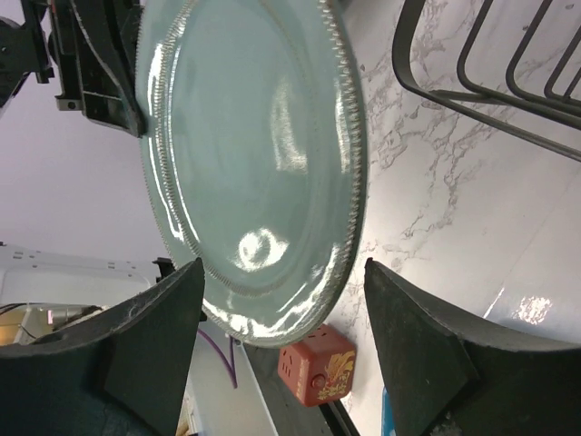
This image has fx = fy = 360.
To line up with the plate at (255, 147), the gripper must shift left.
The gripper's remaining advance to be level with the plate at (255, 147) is 0.066 m.
